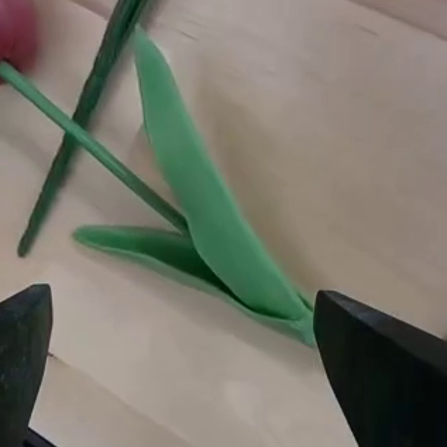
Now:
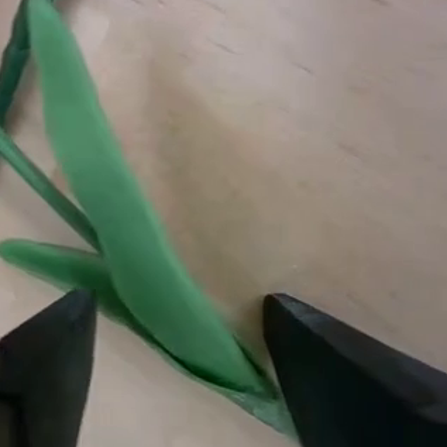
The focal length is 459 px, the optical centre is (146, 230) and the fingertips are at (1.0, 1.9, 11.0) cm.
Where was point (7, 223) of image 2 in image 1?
[79, 214]
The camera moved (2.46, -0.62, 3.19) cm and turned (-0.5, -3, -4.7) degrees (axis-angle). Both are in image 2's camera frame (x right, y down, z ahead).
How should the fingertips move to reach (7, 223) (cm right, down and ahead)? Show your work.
Match in image 1: (79, 214)
Lens distortion: small
With the camera's turn undone = (79, 214) rotated by (0.5, 3, 4.7) degrees = (105, 206)
Shift in x = 105 - 7 = 98 px
Pixels from centre = 105 - 146 = -41 px
Depth = (focal length * move right - pixels from centre * move ahead) / shift = (459 * 2.46 - (-41) * 3.19) / 98 = (1129.14 - (-130.79)) / 98 = 1259.93 / 98 = 12.9 cm
Right of the camera = (x - centre x) * depth / focal length = (7 - 146) * 12.9 / 459 = -3.9 cm
Down from the camera = (y - centre y) * depth / focal length = (223 - 230) * 12.9 / 459 = -0.2 cm
From the fingertips = (right, down, depth) - fingertips = (-3.9, -0.2, 12.9) - (1.0, 1.9, 11.0) = (-4.9, -2.1, 1.9) cm
Between the fingers? no
